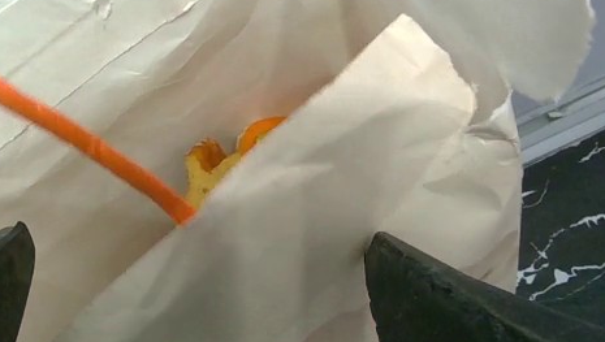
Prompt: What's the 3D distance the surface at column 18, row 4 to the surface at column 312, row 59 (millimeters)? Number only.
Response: 132

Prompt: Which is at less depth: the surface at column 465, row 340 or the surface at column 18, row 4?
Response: surface at column 465, row 340

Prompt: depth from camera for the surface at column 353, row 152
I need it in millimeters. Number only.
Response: 127

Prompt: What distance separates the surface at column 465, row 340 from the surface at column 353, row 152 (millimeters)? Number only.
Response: 47

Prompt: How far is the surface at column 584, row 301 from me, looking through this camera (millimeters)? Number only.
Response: 337

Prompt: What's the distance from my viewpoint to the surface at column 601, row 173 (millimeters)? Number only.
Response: 362

